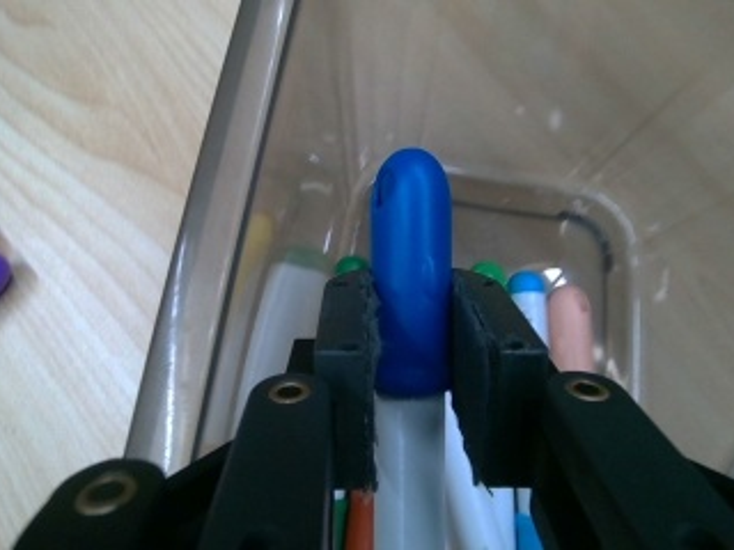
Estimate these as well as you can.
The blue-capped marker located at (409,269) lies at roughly 103 millimetres from the camera.
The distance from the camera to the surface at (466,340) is 88 millimetres.
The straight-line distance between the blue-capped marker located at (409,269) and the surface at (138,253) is 148 millimetres.
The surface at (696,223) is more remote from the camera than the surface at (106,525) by 173 millimetres.
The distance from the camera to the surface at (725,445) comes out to 201 millimetres.
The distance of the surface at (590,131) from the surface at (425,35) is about 91 millimetres.
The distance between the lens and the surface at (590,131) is 232 millimetres.
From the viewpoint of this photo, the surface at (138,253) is 208 millimetres away.
